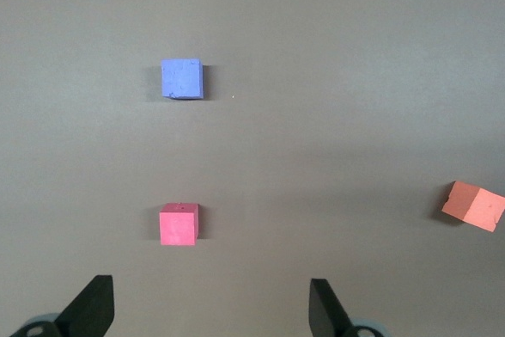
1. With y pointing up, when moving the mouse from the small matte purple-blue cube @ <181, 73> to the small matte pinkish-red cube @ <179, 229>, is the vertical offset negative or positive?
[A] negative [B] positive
A
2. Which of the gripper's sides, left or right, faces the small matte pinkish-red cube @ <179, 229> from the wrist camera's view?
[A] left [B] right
A
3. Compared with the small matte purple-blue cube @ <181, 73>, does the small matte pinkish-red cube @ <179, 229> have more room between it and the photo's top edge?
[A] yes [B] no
A
